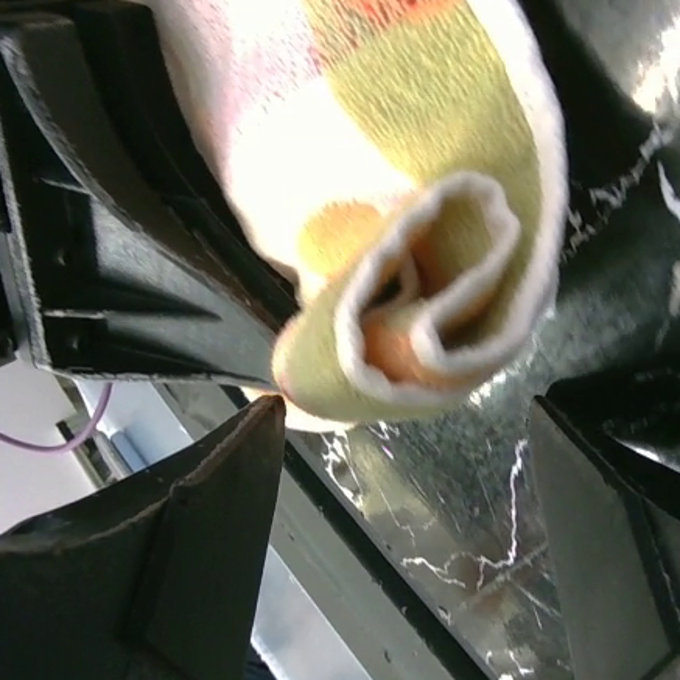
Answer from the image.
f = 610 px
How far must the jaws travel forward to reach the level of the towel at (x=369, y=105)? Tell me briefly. The towel: 28mm.
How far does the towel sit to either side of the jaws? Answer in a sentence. It comes to 6mm left.
